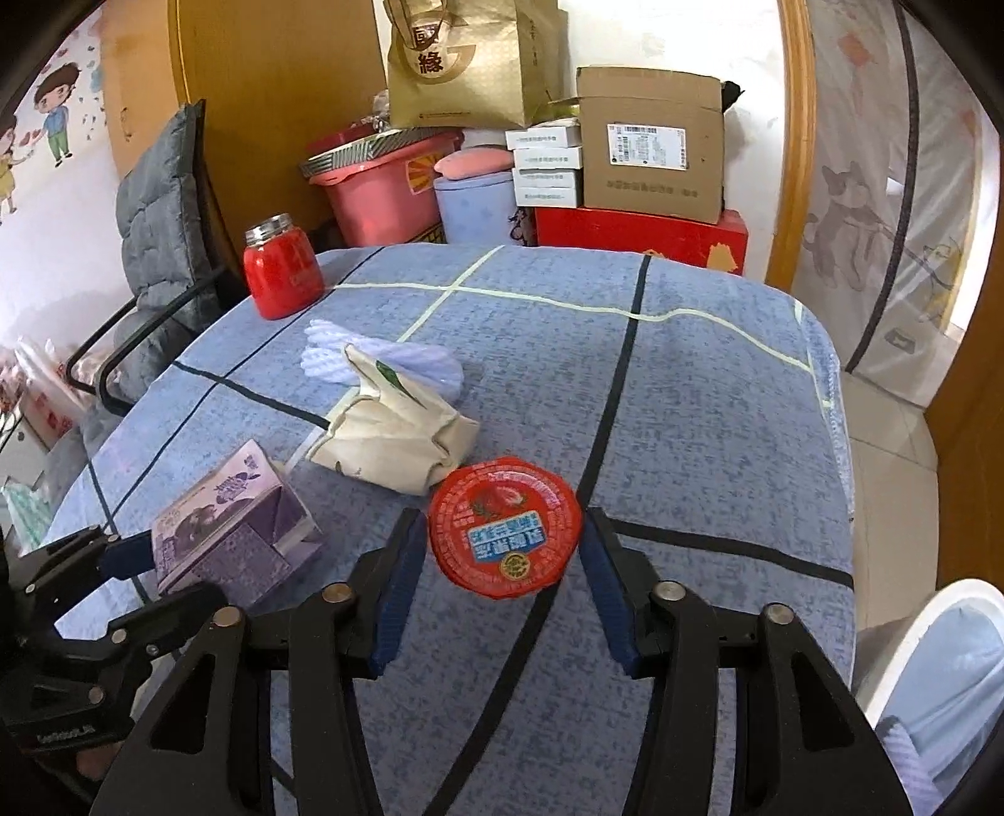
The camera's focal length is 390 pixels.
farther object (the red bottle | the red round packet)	red bottle
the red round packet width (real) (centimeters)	4.6
